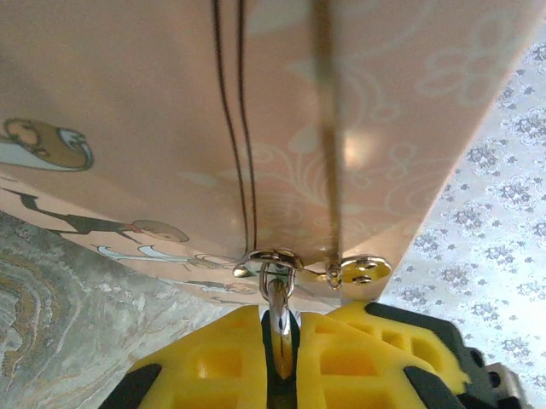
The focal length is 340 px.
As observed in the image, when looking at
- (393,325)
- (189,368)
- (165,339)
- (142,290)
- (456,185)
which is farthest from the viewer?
(456,185)

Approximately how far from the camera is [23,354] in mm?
116

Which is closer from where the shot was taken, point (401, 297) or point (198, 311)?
point (198, 311)

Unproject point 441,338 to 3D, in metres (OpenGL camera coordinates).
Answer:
(0.059, -0.048, -0.118)

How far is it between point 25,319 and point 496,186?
2.246 ft

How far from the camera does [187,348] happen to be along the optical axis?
0.07 meters

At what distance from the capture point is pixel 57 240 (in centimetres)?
12.2

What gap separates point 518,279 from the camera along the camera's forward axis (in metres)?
0.61

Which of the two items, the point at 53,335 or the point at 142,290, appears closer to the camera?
the point at 53,335

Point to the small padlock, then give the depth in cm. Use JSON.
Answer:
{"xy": [281, 327], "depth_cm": 7.3}

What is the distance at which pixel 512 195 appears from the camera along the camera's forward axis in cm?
59.2

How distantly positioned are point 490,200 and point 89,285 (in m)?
0.66

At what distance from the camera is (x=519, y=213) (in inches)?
23.36

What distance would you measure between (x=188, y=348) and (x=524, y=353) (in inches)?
31.02

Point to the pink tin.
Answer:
(129, 85)

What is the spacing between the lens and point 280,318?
7.4 cm

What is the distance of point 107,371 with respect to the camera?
0.522 feet

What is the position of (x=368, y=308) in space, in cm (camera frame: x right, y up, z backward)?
(3.3, -3.7, -12.0)

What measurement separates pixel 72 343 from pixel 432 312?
68.0 centimetres
